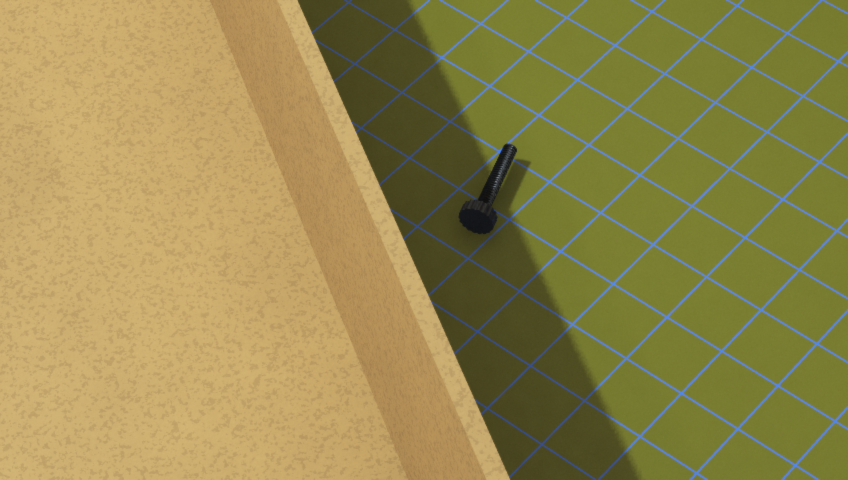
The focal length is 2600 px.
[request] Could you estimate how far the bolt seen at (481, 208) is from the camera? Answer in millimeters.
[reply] 665 mm
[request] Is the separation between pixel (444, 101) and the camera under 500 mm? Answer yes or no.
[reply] no
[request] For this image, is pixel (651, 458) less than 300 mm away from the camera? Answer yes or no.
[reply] no
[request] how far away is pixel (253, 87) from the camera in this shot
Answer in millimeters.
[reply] 689 mm
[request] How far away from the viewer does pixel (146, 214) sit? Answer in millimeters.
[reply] 673 mm
